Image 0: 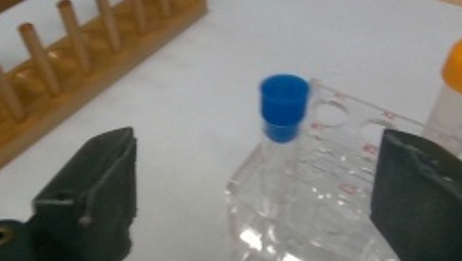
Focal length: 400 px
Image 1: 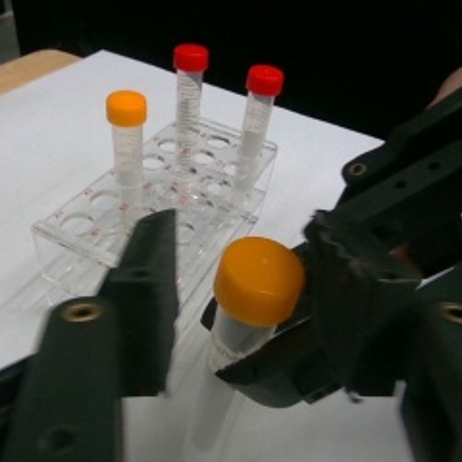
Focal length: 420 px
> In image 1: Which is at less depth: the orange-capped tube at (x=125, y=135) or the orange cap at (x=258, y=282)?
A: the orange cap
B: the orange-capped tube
A: the orange cap
